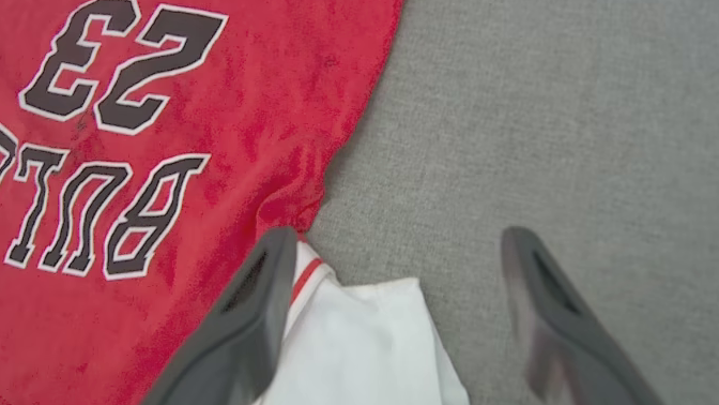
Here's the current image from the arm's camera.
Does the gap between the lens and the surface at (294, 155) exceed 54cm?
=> no
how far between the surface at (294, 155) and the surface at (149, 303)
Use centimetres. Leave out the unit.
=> 9.3
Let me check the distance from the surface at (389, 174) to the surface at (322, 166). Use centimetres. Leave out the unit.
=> 3.2
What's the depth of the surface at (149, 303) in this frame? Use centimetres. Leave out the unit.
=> 23.9
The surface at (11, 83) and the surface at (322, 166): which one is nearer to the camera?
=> surface at (322, 166)
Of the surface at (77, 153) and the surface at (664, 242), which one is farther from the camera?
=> surface at (77, 153)
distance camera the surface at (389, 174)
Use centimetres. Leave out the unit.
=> 24.3
